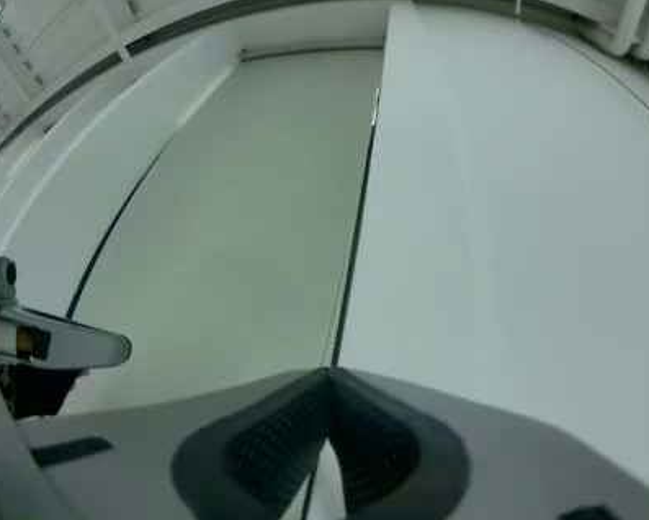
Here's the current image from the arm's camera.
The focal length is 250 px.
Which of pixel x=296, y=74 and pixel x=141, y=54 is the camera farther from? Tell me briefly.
Pixel x=141, y=54, by depth.
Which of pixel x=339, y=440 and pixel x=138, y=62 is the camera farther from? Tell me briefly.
Pixel x=138, y=62, by depth.
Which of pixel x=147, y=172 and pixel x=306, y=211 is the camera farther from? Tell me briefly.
Pixel x=147, y=172, by depth.
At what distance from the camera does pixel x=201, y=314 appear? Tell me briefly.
46.0 cm from the camera.
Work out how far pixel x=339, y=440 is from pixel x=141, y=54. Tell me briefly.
200.1 cm
